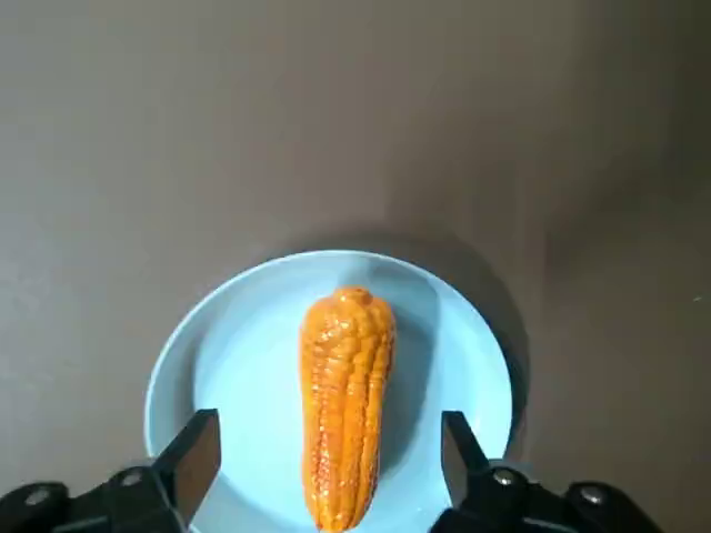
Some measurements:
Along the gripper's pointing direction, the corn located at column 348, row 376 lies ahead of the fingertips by 3.5 cm.
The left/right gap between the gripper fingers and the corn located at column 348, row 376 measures 0.5 cm right.
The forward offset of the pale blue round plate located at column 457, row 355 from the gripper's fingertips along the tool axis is 7.3 cm.
